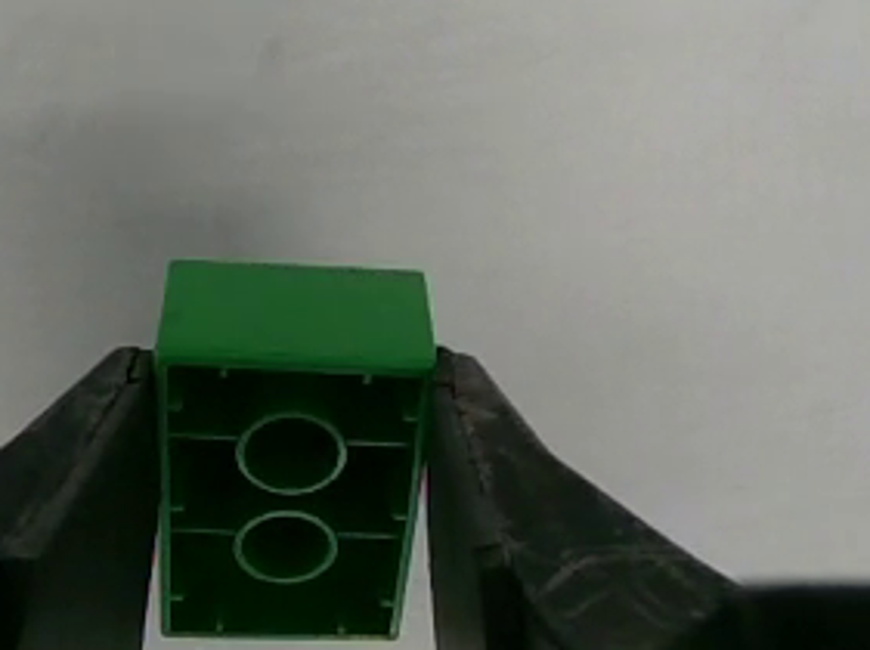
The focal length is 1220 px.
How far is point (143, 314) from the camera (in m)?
0.219
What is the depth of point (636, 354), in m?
0.238
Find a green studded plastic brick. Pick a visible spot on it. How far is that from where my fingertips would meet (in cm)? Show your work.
Where the fingertips would meet: at (295, 381), depth ≈ 14.9 cm
Green studded plastic brick: at (289, 369), depth ≈ 13.5 cm
Ahead = object depth − fingertip depth = 13.5 − 14.9 = -1.4 cm
Right of the fingertips ≈ 0.0 cm
Down from the fingertips ≈ -0.3 cm
Straight-line distance = √(ahead² + right² + down²) = √((-1.4)² + 0.0² + (-0.3)²) = 1.4 cm
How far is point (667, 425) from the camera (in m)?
0.246
